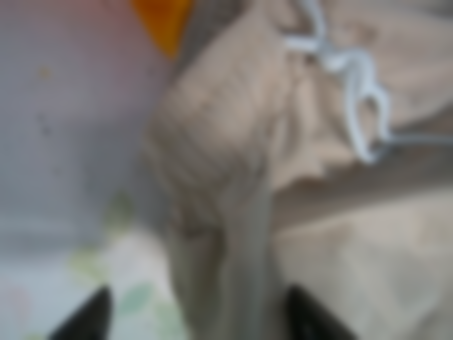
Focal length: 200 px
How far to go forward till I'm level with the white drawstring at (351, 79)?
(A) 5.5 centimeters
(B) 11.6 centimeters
A
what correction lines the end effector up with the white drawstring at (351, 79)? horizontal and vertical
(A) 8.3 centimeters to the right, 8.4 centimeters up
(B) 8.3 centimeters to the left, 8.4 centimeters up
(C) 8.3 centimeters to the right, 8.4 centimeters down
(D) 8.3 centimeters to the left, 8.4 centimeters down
A
